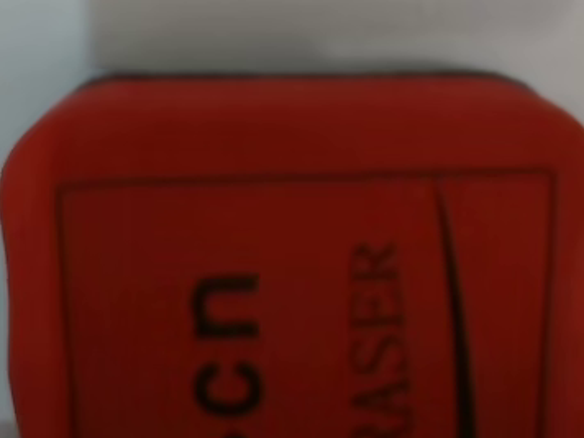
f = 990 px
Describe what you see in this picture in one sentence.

A blurry close-up shows a red eraser with dark sideways lettering and a thin dark border, resting against a pale grey and white background.

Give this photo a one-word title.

Eraser

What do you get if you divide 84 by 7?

Twelve

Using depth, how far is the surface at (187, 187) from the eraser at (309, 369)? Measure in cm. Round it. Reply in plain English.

Roughly 2 centimetres in a straight line.

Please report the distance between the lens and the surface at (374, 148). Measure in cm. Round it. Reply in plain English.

Its depth is about 9 centimetres.

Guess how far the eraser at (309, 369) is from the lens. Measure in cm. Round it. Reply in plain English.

Around 10 centimetres.

